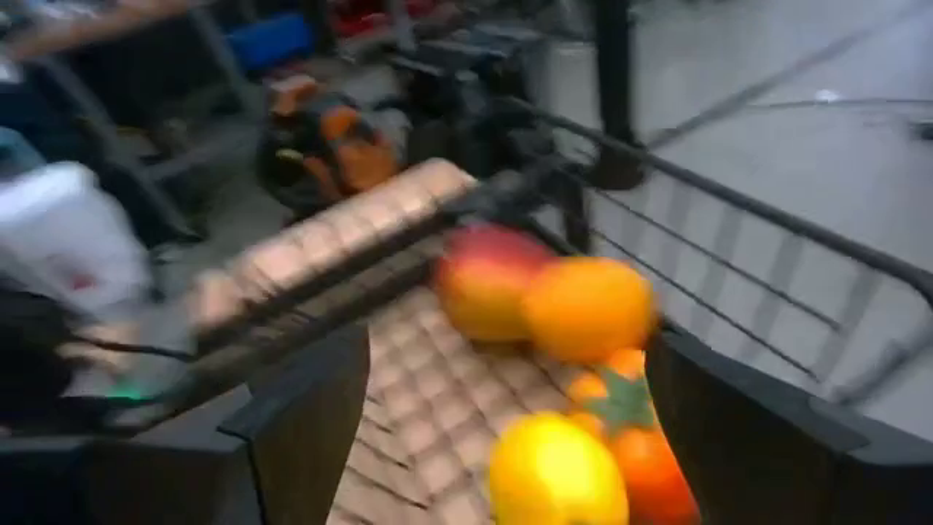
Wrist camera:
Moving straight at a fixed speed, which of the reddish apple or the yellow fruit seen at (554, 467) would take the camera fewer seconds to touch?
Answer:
the yellow fruit
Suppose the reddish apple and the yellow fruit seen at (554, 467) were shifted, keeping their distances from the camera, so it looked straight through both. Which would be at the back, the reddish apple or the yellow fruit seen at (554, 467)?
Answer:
the reddish apple
